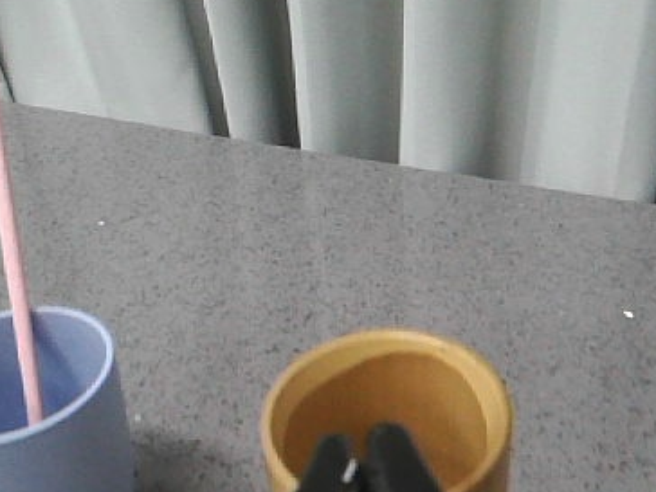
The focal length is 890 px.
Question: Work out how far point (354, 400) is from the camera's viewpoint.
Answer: 0.322 meters

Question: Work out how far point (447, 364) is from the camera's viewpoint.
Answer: 0.306 meters

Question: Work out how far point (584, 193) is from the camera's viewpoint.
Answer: 0.622 meters

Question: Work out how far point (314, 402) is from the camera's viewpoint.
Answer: 0.309 meters

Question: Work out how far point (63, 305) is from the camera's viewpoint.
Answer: 0.554 meters

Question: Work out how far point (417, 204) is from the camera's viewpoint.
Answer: 0.624 meters

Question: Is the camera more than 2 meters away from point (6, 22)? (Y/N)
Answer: N

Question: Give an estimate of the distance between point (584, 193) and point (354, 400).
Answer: 0.358 meters

